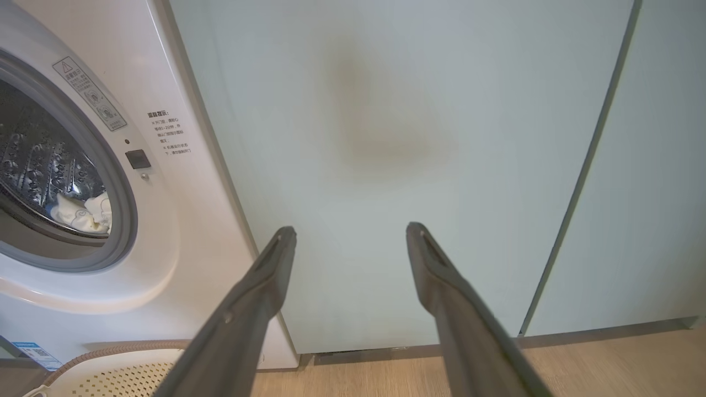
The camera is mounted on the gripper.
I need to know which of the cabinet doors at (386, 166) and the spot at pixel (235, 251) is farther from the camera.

the spot at pixel (235, 251)

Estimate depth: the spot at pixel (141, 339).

roughly 48.2 cm

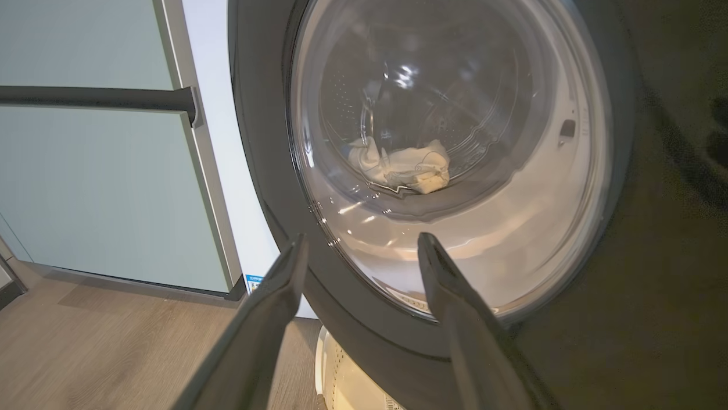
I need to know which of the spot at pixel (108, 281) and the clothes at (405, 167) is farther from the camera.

the spot at pixel (108, 281)

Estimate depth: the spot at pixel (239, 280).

roughly 62.4 cm

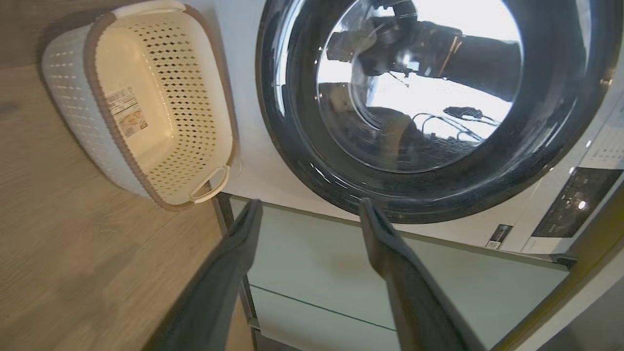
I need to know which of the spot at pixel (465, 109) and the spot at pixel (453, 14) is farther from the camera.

the spot at pixel (465, 109)

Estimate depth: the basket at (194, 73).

roughly 45.4 cm

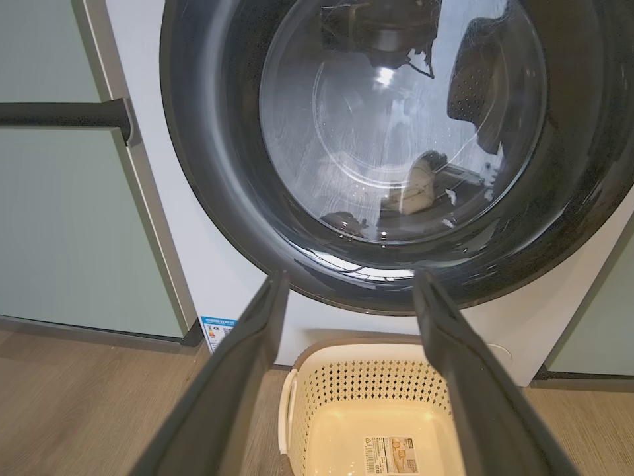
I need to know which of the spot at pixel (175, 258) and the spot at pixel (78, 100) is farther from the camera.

the spot at pixel (175, 258)

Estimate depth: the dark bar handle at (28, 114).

roughly 41.0 cm

